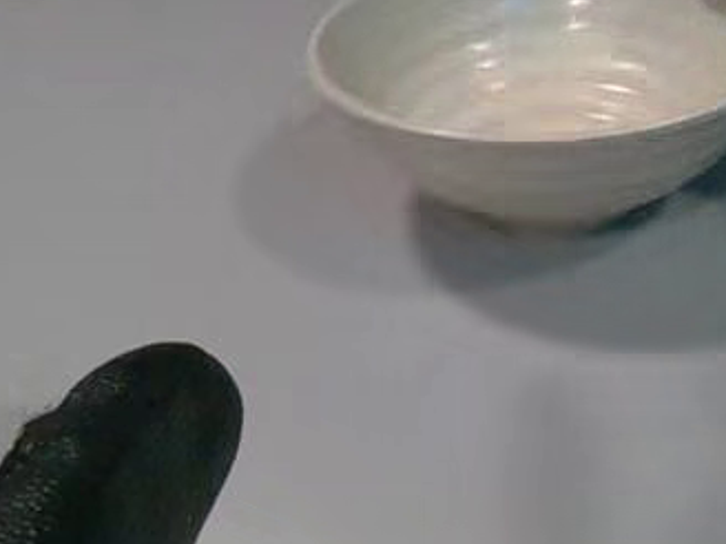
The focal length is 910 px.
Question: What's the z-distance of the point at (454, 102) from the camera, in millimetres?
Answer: Somewhere near 349 millimetres.

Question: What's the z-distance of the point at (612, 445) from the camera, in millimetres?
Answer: Somewhere near 222 millimetres.

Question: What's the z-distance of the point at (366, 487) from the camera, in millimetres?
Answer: Somewhere near 225 millimetres.

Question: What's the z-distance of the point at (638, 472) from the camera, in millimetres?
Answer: Somewhere near 214 millimetres.

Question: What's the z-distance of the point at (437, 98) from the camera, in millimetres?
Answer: Somewhere near 347 millimetres.

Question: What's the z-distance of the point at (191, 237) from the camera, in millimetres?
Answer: Somewhere near 334 millimetres.

